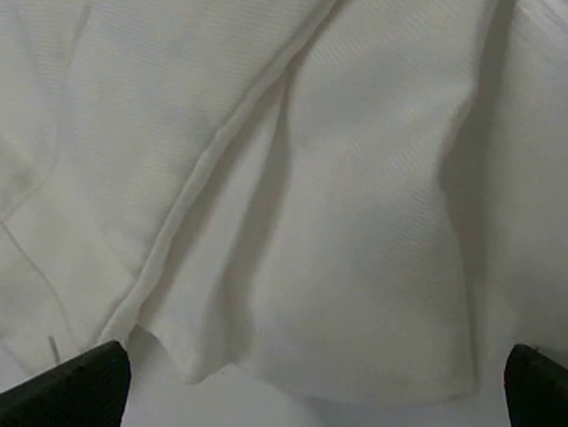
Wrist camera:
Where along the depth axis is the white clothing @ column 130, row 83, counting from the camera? 18.0 centimeters
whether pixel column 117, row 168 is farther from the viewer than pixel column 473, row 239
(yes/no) Yes
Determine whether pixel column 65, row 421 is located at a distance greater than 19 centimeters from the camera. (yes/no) No
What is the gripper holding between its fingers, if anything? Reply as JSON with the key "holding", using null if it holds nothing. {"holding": null}
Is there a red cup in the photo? No, there isn't.
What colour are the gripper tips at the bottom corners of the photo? The gripper tips are black.
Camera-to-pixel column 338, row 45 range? 14.8 centimeters
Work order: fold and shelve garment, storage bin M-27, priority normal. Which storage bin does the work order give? The work order gives storage bin M-27.
